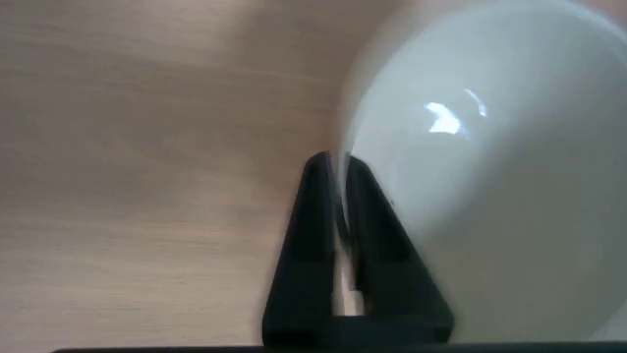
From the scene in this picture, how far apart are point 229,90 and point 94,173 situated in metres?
0.08

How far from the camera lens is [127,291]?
0.16m

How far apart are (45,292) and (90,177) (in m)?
0.06

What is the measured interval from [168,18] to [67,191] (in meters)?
0.10

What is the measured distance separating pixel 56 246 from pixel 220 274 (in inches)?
3.17

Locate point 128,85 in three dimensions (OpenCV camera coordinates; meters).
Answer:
(-0.091, -0.045, 0.157)

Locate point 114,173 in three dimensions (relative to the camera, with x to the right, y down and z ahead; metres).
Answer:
(-0.101, -0.001, 0.161)

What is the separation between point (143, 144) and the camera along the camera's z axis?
0.16 meters

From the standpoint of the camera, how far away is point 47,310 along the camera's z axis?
0.511 ft

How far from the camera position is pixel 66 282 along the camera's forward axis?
0.514ft

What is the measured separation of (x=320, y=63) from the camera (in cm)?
17.6

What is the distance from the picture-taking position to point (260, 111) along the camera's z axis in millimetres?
175

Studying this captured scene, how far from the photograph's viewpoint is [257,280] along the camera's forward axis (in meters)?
0.17

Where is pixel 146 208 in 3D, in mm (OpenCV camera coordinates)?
(-86, 17, 165)

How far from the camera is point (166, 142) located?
0.17 metres

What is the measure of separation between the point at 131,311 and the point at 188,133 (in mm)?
96

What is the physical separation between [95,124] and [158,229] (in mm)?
60

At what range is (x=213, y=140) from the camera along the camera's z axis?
17.2cm
